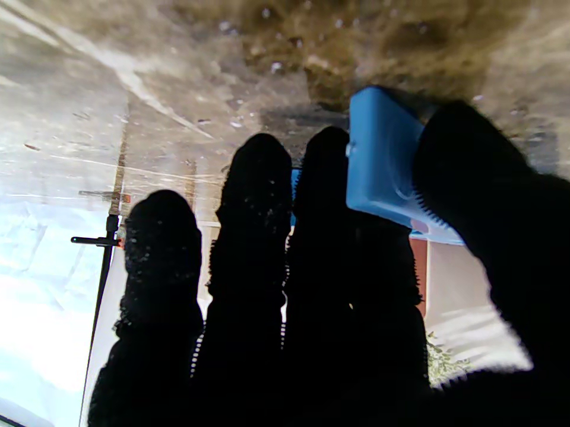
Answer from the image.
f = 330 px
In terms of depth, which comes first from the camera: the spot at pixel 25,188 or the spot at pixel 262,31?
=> the spot at pixel 262,31
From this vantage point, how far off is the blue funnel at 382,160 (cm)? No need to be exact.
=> 8 cm
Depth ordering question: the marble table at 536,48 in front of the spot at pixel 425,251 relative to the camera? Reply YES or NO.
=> YES
